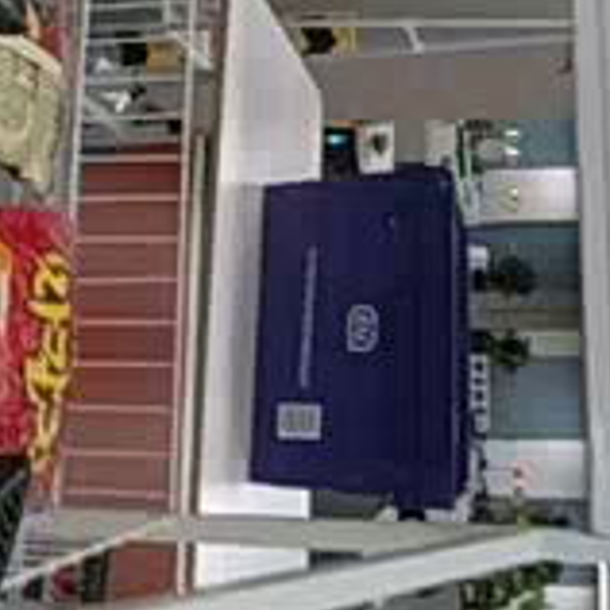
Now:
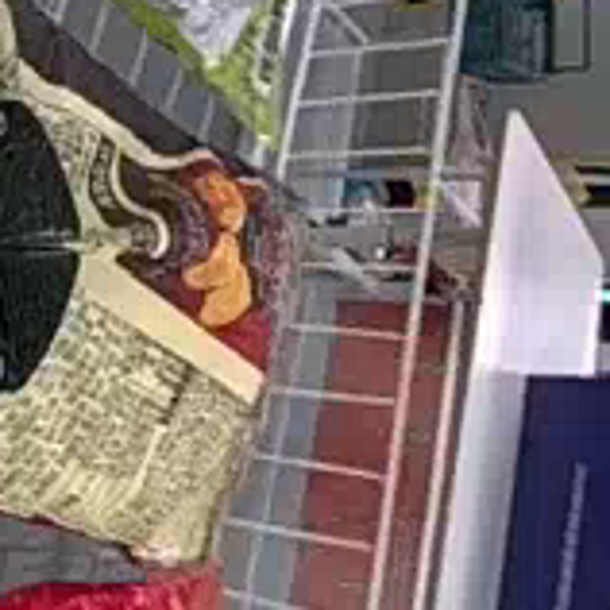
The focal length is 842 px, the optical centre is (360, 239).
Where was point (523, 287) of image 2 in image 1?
[254, 115]
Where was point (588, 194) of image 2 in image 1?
[307, 41]
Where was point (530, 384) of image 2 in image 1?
[267, 192]
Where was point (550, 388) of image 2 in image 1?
[283, 193]
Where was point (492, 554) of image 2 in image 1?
[247, 326]
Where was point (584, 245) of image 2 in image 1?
[305, 82]
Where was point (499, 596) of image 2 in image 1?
[256, 358]
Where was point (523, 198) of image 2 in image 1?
[249, 37]
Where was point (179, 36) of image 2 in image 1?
out of view
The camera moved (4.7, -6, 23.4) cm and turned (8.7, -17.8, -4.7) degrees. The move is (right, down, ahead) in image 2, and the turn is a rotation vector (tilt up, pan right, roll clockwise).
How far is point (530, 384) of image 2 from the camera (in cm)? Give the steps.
Same point in image 1: (267, 192)
Lens distortion: small
Without the rotation = (267, 192) rotated by (-8.7, 17.8, 4.7) degrees = (530, 325)
Disparity in y = 325 - 384 = -59 px
Pixels from centre = 325 - 239 = 86 px
Depth = (focal length × move down - pixels from centre × move ahead) / disparity = (842 × (-6) - 86 × 23.4) / (-59) = (-5052 - 2012.4) / (-59) = -7064.4 / (-59) = 119.7 cm
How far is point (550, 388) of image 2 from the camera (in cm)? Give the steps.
Same point in image 1: (283, 193)
Lens distortion: small
Without the rotation = (283, 193) rotated by (-8.7, 17.8, 4.7) degrees = (547, 327)
Disparity in y = 327 - 388 = -61 px
Pixels from centre = 327 - 239 = 88 px
Depth = (focal length × move down - pixels from centre × move ahead) / disparity = (842 × (-6) - 88 × 23.4) / (-61) = (-5052 - 2059.2) / (-61) = -7111.2 / (-61) = 116.6 cm
